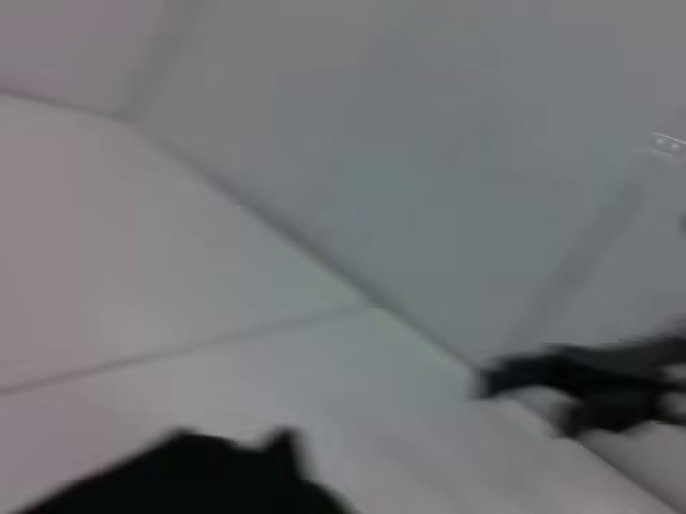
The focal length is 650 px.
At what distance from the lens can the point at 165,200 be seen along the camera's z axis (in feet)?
2.638

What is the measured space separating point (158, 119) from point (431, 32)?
474mm

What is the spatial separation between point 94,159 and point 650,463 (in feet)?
2.506

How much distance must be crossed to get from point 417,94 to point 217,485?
655 mm

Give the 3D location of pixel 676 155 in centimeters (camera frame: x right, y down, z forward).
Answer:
(38.9, -12.0, 75.3)

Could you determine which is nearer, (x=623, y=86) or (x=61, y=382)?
(x=61, y=382)

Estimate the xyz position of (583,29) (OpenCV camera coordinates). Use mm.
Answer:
(302, -283, 805)

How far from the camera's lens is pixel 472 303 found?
881mm

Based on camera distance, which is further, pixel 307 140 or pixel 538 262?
pixel 307 140

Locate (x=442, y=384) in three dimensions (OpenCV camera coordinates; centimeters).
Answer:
(12.1, 14.1, 74.2)

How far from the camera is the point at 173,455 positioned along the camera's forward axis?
1.383 ft

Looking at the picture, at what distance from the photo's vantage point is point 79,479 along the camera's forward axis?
14.51 inches

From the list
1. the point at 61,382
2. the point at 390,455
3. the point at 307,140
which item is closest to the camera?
the point at 61,382

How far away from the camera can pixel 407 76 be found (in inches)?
36.38

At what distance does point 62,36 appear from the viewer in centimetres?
89.9

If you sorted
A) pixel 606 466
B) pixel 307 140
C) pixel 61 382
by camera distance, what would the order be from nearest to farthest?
pixel 61 382 < pixel 606 466 < pixel 307 140

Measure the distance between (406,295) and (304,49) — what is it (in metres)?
0.411

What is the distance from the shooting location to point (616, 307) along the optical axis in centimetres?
79.1

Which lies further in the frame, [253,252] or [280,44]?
[280,44]

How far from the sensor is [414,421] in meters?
0.632

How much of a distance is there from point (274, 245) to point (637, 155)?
0.455 m

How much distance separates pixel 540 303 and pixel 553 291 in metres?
0.022

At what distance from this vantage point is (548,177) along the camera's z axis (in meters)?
0.828
